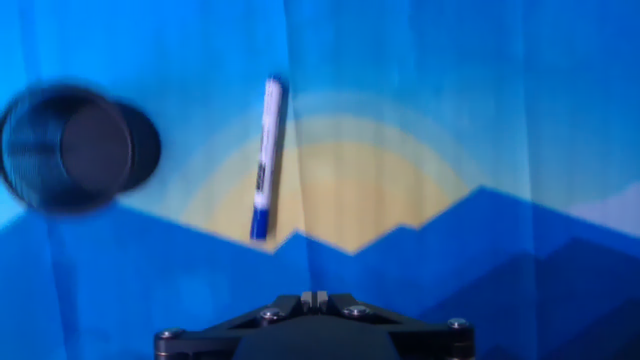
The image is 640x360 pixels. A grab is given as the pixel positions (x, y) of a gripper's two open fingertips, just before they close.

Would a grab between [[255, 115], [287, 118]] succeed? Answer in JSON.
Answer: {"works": true}

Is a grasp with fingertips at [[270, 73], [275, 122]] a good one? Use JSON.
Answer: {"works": false, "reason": "finger_hits_object"}

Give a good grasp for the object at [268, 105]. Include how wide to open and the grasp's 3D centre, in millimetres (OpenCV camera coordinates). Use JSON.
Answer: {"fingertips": [[237, 97], [305, 113]], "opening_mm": 62, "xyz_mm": [-46, -63, 408]}

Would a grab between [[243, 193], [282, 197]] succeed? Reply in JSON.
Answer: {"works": true}

